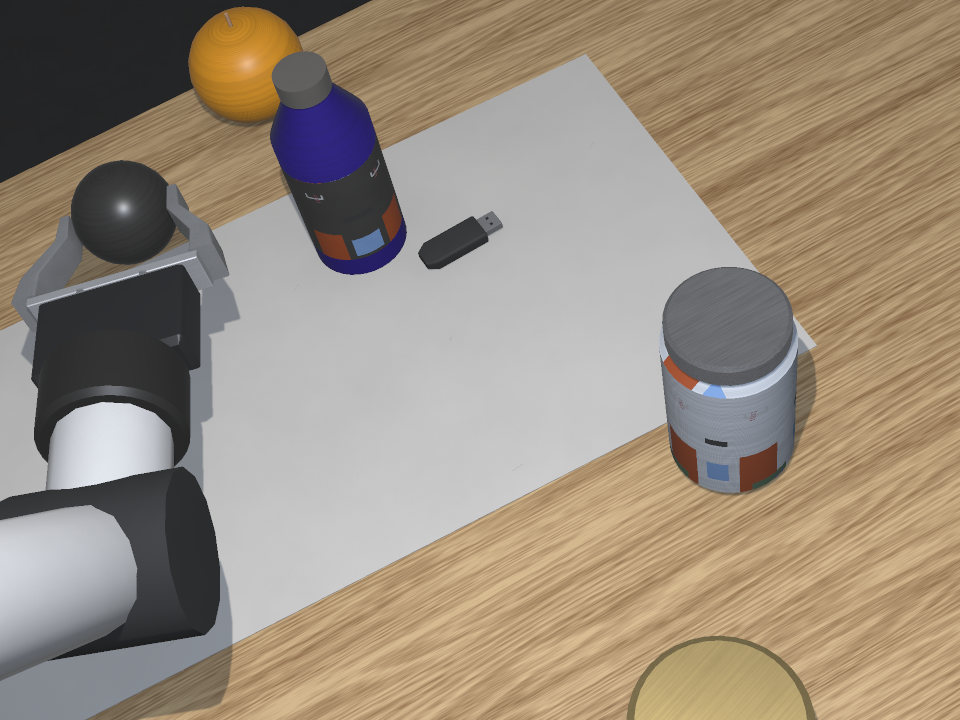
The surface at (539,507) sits 75.2 centimetres from the camera.
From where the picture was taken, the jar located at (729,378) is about 64.5 centimetres away.
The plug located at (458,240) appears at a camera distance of 84.9 centimetres.
